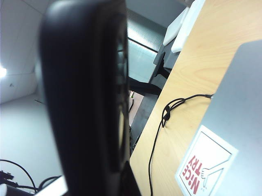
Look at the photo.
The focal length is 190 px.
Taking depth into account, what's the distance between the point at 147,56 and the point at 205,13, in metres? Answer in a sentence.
Between the point at 147,56 and the point at 205,13, the distance is 4.43 meters.
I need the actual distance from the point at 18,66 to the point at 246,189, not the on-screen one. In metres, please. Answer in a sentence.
The segment joining the point at 18,66 and the point at 246,189 has a length of 4.40 meters.
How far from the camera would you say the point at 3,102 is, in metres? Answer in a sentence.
The depth at the point at 3,102 is 3.81 meters.
